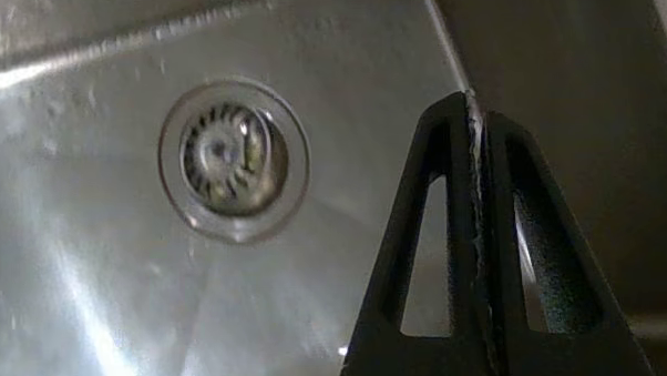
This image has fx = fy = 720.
> What's the camera depth reading for the point at column 229, row 212? I need it in millimetres. Format: JSON
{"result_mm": 522}
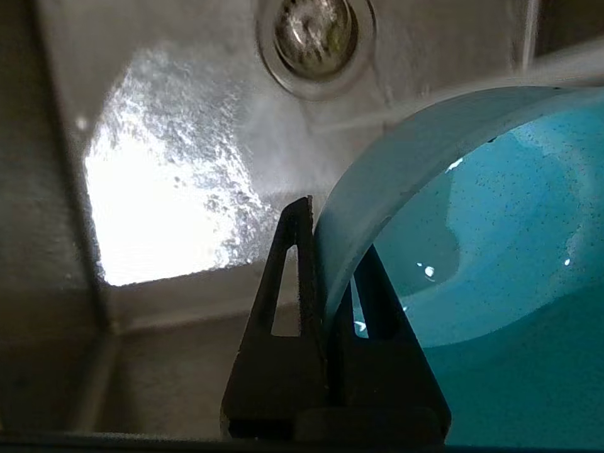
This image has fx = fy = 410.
> What's the camera depth reading for the point at column 211, row 304? I need it in millimetres. Format: JSON
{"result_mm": 419}
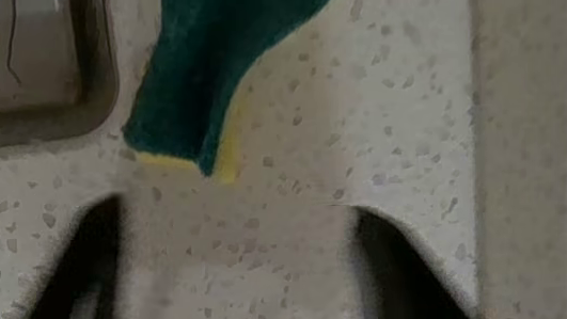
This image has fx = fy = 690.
> What's the camera depth reading for the point at column 469, row 84? I need it in millimetres. Format: JSON
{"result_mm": 213}
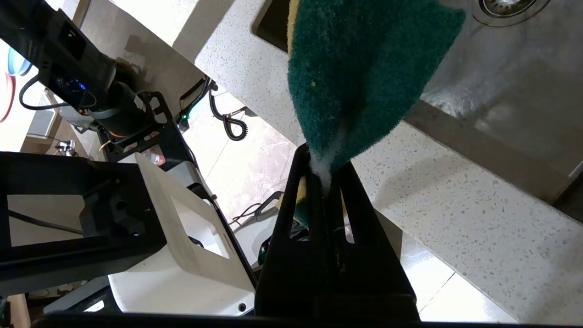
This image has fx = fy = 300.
> What's the camera depth reading for the point at column 47, row 252? I need it in millimetres. Format: JSON
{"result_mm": 195}
